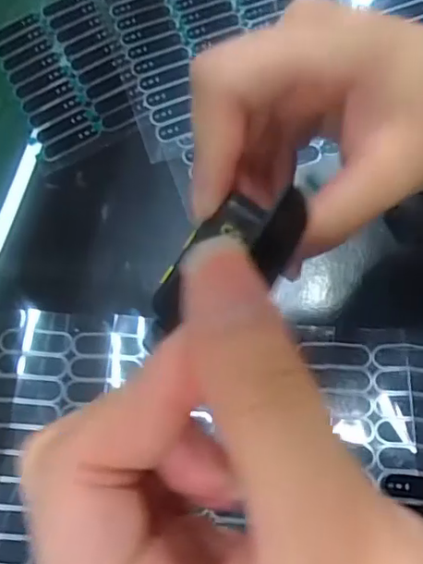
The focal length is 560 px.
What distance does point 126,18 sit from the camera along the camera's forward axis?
1.296 feet

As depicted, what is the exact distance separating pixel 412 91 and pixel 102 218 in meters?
0.231

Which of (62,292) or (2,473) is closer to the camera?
(2,473)

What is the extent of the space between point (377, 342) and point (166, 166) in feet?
0.556

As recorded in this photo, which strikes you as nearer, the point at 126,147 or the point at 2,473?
the point at 2,473

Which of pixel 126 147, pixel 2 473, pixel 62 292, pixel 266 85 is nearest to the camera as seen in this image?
pixel 266 85

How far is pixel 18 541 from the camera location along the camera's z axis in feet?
0.914

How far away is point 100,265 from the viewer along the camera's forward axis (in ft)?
1.105

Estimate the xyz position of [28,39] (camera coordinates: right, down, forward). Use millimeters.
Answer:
(-127, -169, 400)

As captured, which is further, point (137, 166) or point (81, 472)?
point (137, 166)

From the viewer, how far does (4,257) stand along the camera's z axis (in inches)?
13.46

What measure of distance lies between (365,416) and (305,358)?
1.70 inches

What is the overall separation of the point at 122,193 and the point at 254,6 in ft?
0.532

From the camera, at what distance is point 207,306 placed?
9.1cm

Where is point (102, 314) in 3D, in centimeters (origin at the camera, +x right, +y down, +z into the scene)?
(-6.2, 1.9, 32.2)

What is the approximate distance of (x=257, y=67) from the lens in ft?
0.457

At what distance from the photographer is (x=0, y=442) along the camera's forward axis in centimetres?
29.7

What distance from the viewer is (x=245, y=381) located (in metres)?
0.085

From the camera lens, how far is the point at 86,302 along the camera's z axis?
0.325m

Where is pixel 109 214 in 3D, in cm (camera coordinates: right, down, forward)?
(-6.2, -4.2, 34.9)

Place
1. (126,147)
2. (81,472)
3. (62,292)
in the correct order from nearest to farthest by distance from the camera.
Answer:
(81,472), (62,292), (126,147)

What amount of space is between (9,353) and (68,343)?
3.2 cm

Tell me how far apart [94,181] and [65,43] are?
111mm
